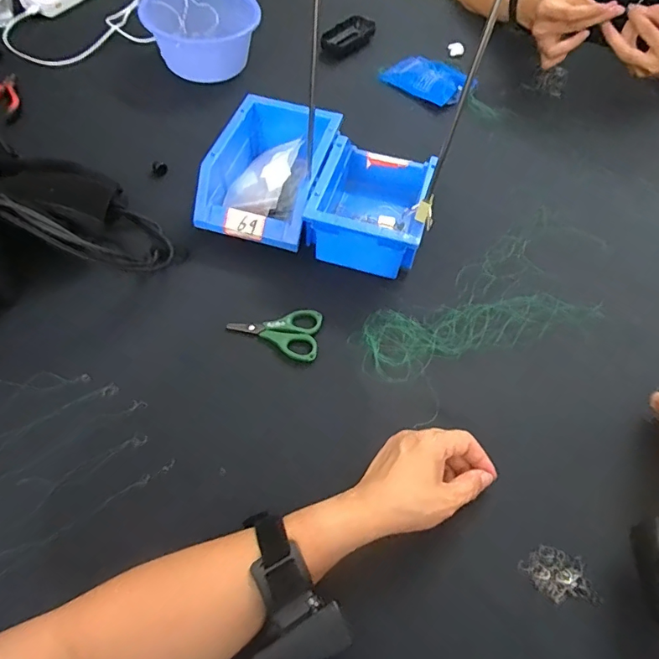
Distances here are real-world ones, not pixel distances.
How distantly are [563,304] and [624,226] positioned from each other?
18.3 cm

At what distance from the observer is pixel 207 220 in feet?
1.76

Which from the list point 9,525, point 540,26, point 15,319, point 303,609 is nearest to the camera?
point 303,609

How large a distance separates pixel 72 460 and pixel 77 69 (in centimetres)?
63.4

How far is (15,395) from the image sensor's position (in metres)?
0.45

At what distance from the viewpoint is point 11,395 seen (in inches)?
17.73

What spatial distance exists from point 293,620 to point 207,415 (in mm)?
193

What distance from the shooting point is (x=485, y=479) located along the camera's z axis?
0.41m

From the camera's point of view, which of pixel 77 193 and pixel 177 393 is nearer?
pixel 177 393

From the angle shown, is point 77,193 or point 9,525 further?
point 77,193

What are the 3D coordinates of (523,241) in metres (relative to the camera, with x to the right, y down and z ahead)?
(0.240, -0.108, 0.588)

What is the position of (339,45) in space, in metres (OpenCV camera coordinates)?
(0.018, -0.482, 0.808)

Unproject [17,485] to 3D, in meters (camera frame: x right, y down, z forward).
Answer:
(-0.268, 0.134, 0.409)

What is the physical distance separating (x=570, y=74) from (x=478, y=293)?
1.710ft

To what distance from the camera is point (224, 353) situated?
0.49 metres

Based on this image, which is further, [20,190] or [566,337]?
[566,337]

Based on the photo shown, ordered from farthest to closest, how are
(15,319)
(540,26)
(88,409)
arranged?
(540,26) → (15,319) → (88,409)

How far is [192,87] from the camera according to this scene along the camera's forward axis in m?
0.75

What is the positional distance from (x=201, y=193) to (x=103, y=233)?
0.12 m

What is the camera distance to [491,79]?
767mm

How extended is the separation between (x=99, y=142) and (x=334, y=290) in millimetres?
426

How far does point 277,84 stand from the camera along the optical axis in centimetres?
86.6

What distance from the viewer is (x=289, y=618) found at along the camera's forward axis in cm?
33.2
